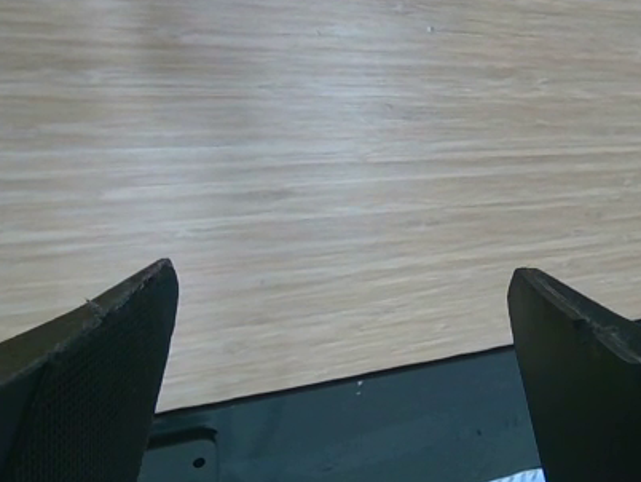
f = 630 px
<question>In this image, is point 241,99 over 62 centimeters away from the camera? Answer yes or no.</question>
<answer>no</answer>
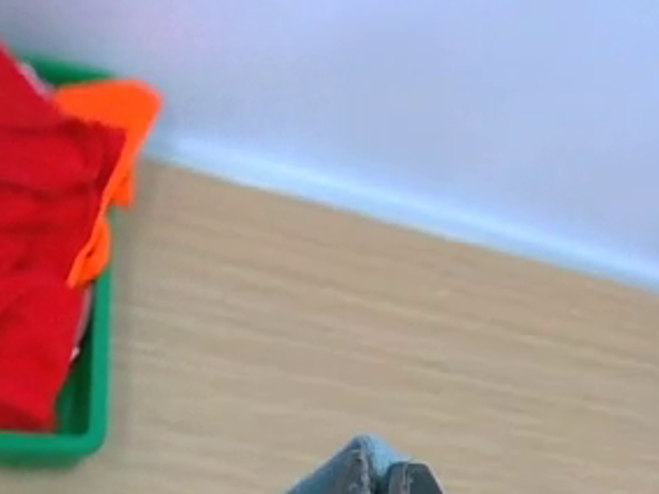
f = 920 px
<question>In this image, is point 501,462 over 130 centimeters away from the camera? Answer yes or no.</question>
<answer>no</answer>
